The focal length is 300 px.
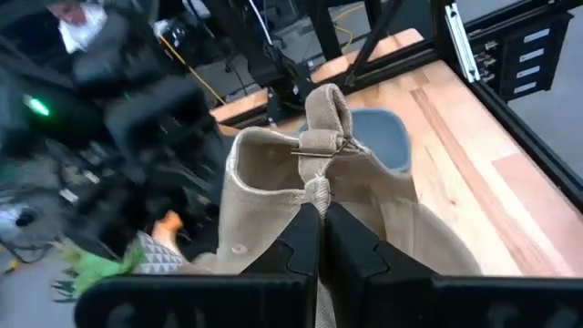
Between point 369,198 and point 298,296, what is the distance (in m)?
0.127

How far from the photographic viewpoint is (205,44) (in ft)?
10.640

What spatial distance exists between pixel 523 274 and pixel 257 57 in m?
0.550

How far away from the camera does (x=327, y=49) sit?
1.176 metres

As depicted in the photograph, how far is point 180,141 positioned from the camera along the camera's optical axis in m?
0.200

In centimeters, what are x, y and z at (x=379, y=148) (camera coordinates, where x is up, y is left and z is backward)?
(3.3, -15.5, -53.8)

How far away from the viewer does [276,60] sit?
2.031 feet

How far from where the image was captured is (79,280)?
0.408 m

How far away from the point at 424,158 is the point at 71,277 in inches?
22.81

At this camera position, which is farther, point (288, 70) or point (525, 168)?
point (288, 70)

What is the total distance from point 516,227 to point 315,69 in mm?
617

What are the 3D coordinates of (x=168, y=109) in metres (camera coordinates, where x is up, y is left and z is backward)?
(0.037, 0.082, -0.192)

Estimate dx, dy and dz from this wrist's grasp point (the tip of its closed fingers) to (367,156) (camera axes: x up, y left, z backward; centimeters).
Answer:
(2.4, -2.4, -3.0)

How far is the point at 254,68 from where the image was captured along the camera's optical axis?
61.3cm

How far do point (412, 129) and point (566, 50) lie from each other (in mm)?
429

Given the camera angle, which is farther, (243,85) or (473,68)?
(243,85)

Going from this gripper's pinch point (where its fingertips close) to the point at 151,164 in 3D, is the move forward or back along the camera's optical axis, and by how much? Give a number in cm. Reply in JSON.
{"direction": "forward", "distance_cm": 8.2}

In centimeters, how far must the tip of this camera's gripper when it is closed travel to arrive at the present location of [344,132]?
4.8

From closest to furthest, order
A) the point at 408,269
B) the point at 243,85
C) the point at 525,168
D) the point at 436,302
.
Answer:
the point at 436,302 → the point at 408,269 → the point at 525,168 → the point at 243,85

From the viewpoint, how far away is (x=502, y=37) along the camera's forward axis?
2.068 ft

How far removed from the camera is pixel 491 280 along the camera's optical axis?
0.117 ft

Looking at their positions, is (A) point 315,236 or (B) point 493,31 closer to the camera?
(A) point 315,236

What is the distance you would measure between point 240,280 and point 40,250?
303.0 cm

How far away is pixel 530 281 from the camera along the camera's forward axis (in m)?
0.036

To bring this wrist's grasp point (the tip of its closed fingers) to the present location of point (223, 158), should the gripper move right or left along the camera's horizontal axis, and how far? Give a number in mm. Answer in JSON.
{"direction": "left", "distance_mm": 61}

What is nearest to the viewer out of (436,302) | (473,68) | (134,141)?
(436,302)

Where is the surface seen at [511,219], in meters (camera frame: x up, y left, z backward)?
(-0.070, -0.292, -0.393)
